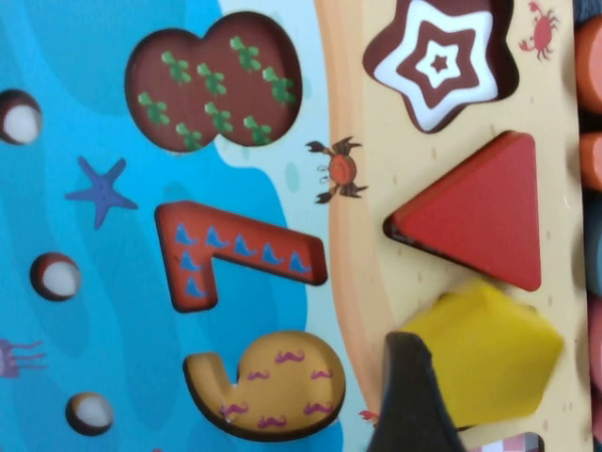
- What depth does the camera see point [514, 221] at (m)?
- 0.121 m
- What distance separates the red triangle from the camera (m)?
- 0.121 m
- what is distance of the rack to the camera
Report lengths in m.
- Can't see any rack
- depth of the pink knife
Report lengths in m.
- No pink knife in view
